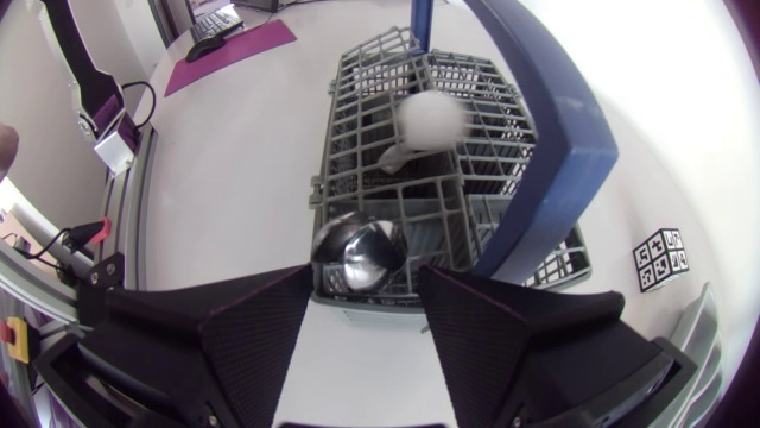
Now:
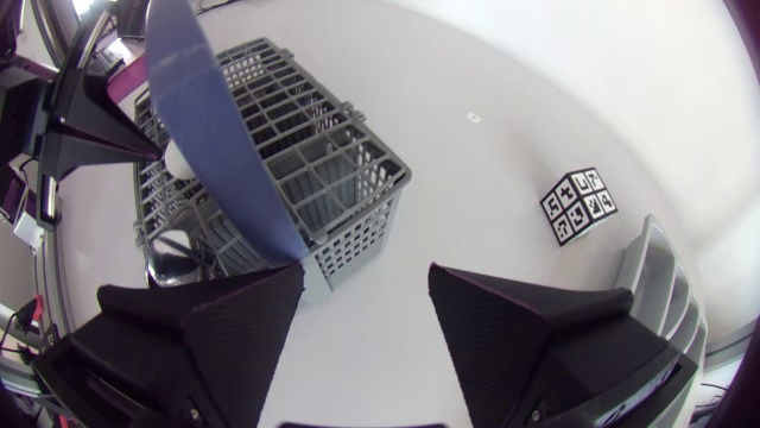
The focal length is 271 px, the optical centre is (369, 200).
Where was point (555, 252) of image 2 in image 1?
[635, 297]
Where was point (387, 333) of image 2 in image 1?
hidden
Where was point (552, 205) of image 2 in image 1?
[643, 254]
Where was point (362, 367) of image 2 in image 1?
hidden
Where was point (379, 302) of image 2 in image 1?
hidden
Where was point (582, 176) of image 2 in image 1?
[670, 234]
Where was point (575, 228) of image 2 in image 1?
[657, 278]
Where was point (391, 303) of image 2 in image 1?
hidden
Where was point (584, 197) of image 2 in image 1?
[669, 252]
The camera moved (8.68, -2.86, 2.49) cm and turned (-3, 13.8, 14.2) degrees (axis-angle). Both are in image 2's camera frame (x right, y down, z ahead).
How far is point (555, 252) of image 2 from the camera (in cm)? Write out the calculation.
Match in image 1: (635, 297)
Lens distortion: too large to triangulate
Depth ≈ 24.1 cm
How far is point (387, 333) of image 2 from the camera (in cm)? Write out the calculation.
Match in image 1: hidden, so can't triangulate
Depth ≈ 20.3 cm
